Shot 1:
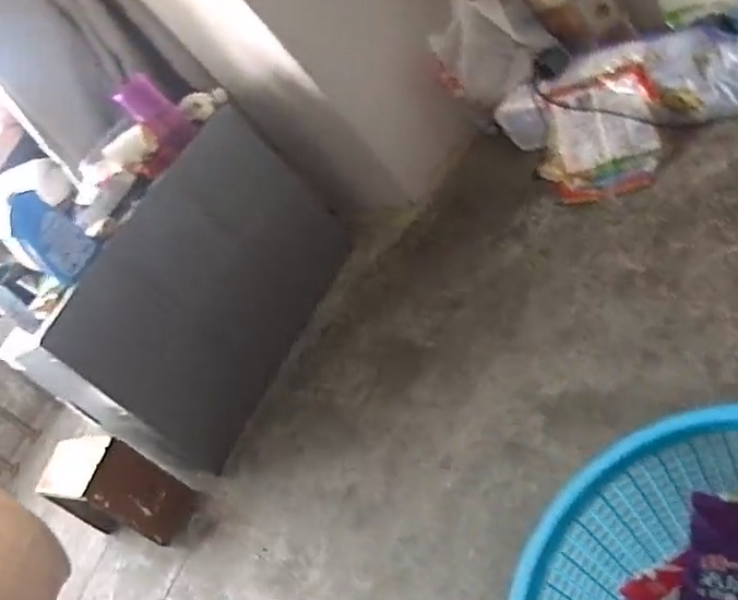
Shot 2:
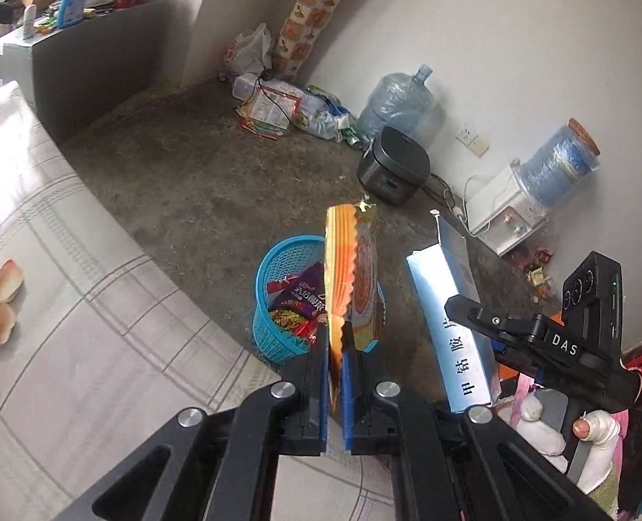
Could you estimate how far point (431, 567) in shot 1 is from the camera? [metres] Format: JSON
{"estimate_m": 0.70}

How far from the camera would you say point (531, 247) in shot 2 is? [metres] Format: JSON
{"estimate_m": 1.42}

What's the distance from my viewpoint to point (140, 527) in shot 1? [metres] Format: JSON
{"estimate_m": 1.09}

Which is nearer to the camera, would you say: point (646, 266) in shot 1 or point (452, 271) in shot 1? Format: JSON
{"estimate": "point (646, 266) in shot 1"}

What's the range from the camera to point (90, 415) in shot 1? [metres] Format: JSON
{"estimate_m": 1.22}

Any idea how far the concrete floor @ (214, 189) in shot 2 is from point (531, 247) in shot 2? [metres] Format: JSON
{"estimate_m": 1.67}

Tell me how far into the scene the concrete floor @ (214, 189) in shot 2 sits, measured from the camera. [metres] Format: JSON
{"estimate_m": 0.81}

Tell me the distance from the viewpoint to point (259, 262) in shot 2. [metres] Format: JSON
{"estimate_m": 0.75}

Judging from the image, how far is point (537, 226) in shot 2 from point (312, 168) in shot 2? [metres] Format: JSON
{"estimate_m": 1.11}

